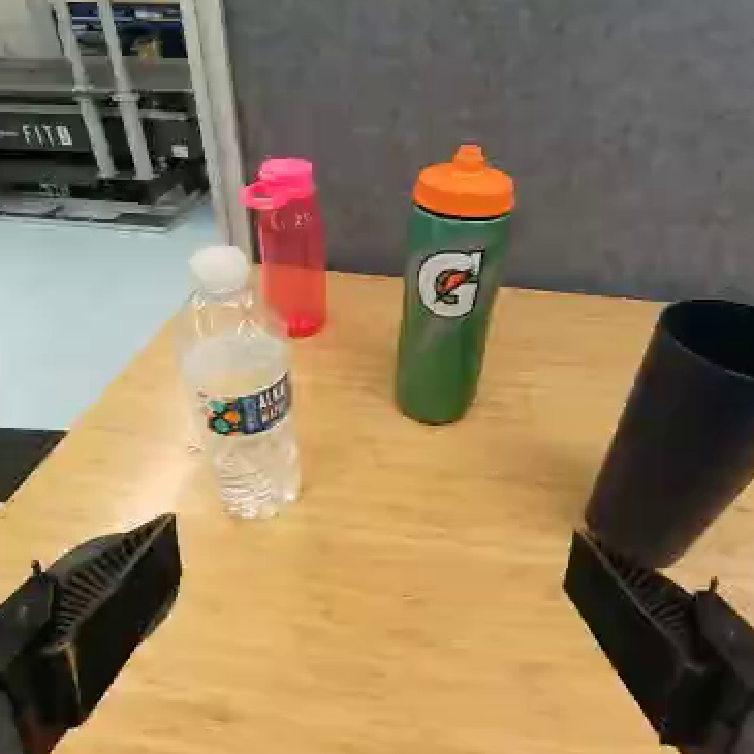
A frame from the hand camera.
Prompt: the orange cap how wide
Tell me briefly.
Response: It's about 0.065 m across.

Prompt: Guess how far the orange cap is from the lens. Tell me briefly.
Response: Looks like 0.323 m.

